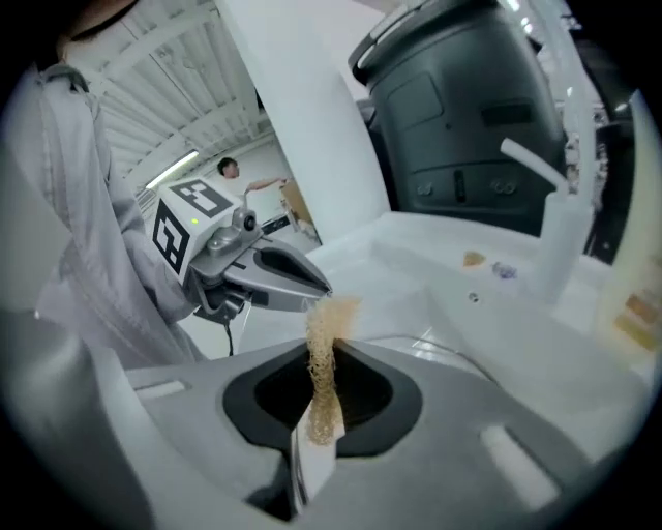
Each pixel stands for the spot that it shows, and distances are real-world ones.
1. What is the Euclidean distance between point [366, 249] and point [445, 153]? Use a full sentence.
The segment joining point [366, 249] and point [445, 153] has a length of 342 millimeters.
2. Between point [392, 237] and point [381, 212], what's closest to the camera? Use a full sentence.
Of point [381, 212] and point [392, 237], the one nearer the lens is point [392, 237].
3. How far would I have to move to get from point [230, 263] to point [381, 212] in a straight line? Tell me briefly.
The straight-line distance between point [230, 263] and point [381, 212] is 507 millimeters.
